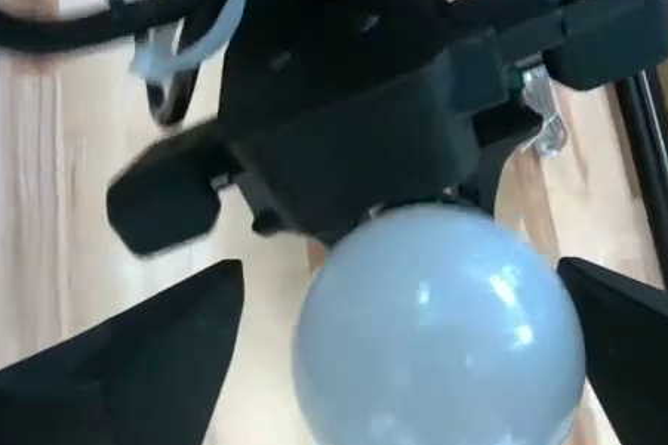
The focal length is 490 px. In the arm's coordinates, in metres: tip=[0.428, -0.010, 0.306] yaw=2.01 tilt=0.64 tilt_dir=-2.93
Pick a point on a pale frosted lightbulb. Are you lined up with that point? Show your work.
Pale frosted lightbulb: at (439, 327)
Going straight down, the gripper lands at: (416, 283)
Error right in the image ≈ -0.002 m
Error up in the image ≈ -0.009 m
Image right, in the arm's axes = (cos(yaw), sin(yaw)) = (cos(2.01), sin(2.01)) = (-0.425, 0.905)
Image up, in the arm's axes = (-sin(yaw), cos(yaw)) = (-0.905, -0.425)
Move = error right × image right + error up × image up = -0.002 × (-0.425, 0.905) + (-0.009) × (-0.905, -0.425) = (0.009, 0.002) m
Target = tip + move = (0.428, -0.010) + (0.009, 0.002) = (0.437, -0.008) m
Length of the move = √(0.009² + 0.002²) = 0.009 m
Lined up (within 0.02 m)? 0.009 < 0.02, so yes
